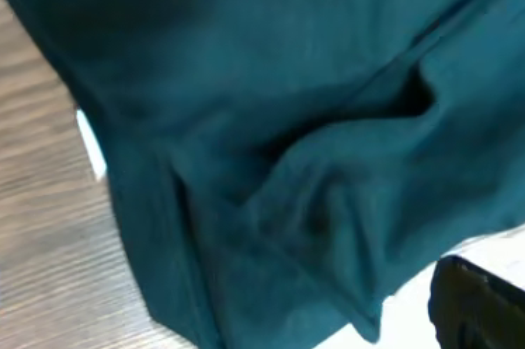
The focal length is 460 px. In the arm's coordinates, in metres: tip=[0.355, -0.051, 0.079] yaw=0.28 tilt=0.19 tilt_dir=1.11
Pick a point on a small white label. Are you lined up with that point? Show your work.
Small white label: at (91, 143)
Spot straight below the gripper: (188, 139)
Gap right in the picture: about -0.036 m
Gap up in the picture: about -0.007 m
Picture right, in the arm's axes = (cos(yaw), sin(yaw)) = (cos(0.28), sin(0.28)) = (0.961, 0.276)
Picture up, in the arm's axes = (-sin(yaw), cos(yaw)) = (-0.276, 0.961)
Move = gap right * picture right + gap up * picture up = -0.036 * (0.961, 0.276) + (-0.007) * (-0.276, 0.961) = (-0.033, -0.017) m
Goal = tip + move = (0.355, -0.051) + (-0.033, -0.017) = (0.322, -0.068) m
Length of the move = sqrt((-0.033)^2 + (-0.017)^2) = 0.037 m
Lined up (within 0.02 m)? 0.037 >= 0.02, so no
